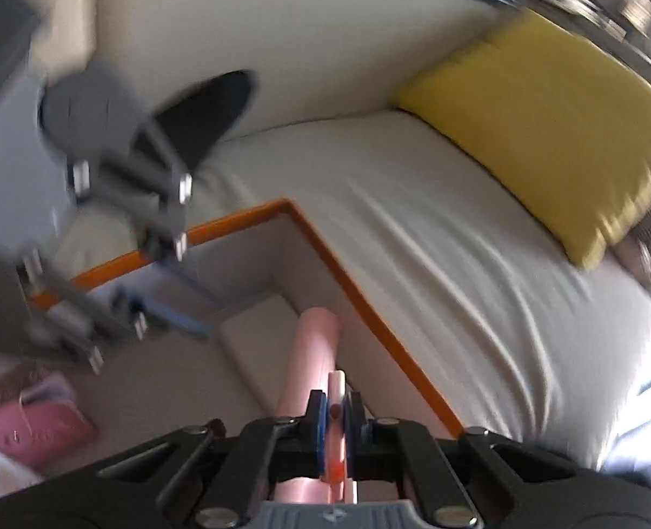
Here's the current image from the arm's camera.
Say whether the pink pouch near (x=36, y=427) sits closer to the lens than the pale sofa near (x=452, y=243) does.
yep
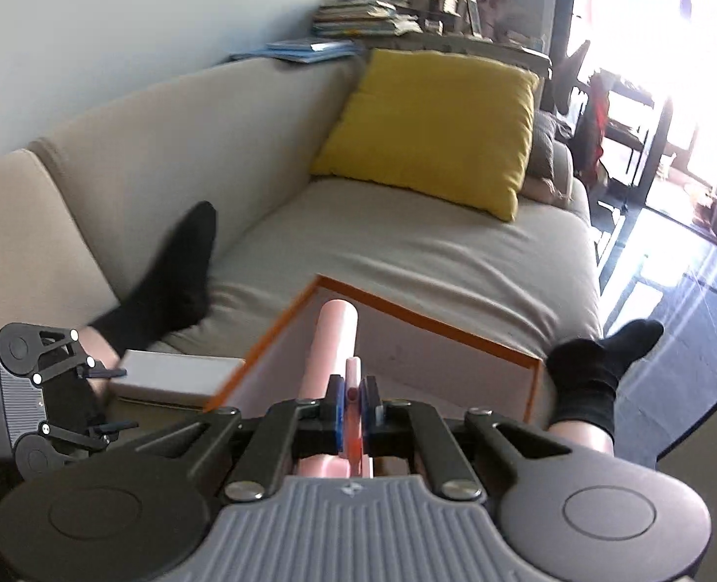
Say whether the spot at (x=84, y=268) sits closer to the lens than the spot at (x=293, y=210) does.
yep
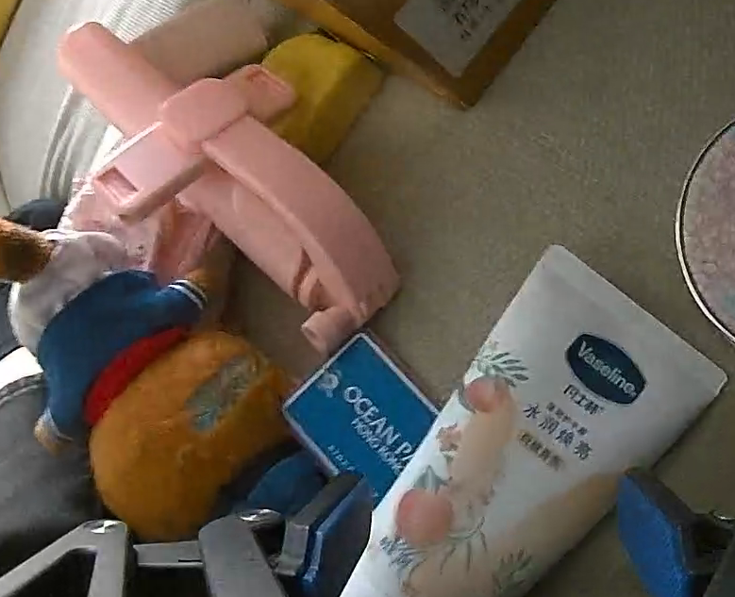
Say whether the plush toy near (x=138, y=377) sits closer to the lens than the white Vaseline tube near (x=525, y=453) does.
nope
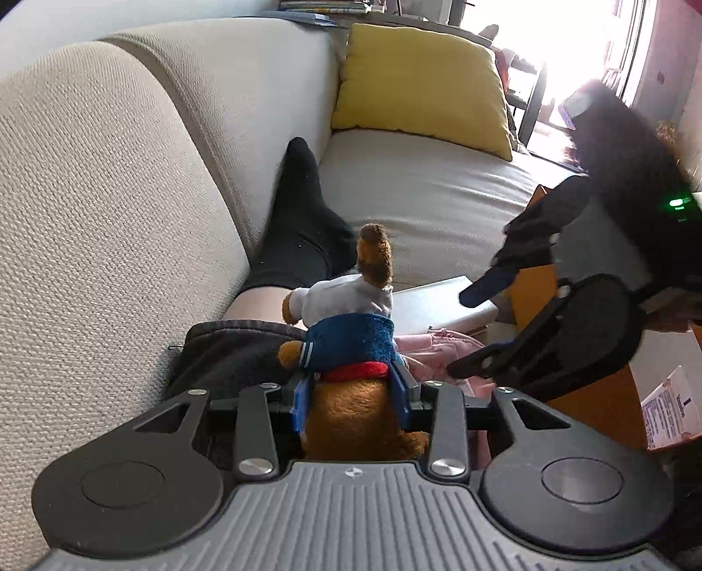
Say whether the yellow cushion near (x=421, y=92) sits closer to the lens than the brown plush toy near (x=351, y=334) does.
nope
